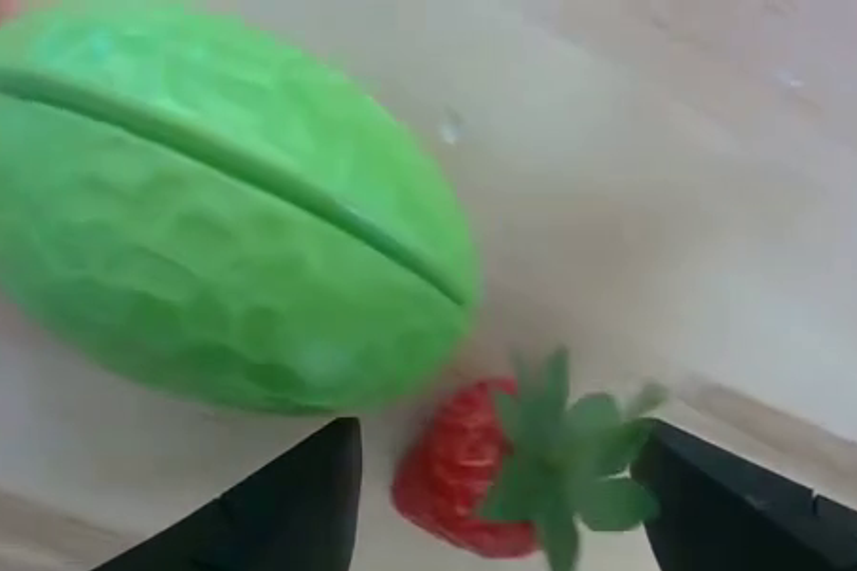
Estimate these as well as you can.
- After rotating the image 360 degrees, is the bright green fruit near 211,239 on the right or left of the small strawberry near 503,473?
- left
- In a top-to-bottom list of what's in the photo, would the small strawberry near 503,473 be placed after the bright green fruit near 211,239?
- yes
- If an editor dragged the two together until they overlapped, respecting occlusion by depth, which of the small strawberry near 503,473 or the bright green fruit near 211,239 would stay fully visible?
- the bright green fruit
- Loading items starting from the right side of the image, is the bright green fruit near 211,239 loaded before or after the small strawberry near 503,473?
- after
